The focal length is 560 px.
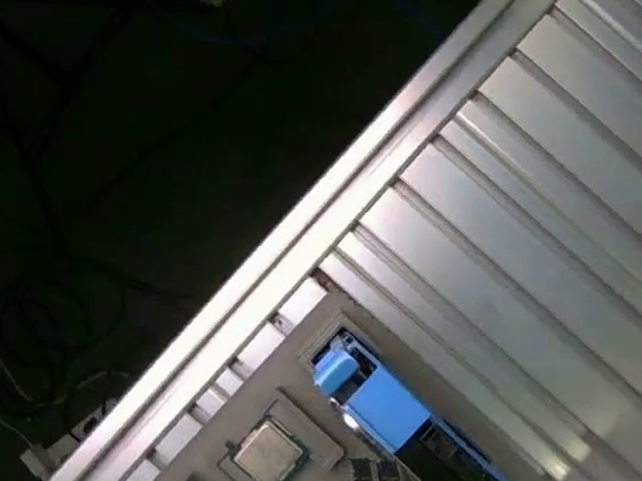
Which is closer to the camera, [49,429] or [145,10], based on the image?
[49,429]

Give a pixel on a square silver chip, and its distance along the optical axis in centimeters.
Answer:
[268,453], 33.5 centimeters

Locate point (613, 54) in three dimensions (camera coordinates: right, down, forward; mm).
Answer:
(199, -127, 381)

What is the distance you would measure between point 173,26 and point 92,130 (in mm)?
291

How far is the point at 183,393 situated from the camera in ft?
1.179

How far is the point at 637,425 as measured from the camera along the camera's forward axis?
0.354m

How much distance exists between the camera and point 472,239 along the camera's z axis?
36.9 centimetres

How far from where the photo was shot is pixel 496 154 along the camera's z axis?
37.6cm

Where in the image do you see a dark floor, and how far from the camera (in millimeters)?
(93, 100), 1242 millimeters

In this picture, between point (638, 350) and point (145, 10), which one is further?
point (145, 10)

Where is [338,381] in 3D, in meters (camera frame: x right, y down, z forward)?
(0.006, 0.051, 0.197)

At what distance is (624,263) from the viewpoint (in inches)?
14.42

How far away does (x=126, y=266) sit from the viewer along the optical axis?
1.208 meters

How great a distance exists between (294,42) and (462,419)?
3.527 ft

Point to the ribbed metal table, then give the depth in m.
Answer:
[584, 213], 0.370 m

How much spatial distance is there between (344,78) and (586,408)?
1.022 m

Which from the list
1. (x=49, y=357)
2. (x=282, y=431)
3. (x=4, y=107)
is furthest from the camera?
(x=49, y=357)

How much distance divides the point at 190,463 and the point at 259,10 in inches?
44.45

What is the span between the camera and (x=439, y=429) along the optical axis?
0.206m

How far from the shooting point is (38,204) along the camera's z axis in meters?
1.222

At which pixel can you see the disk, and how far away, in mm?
[373,402], 202 mm
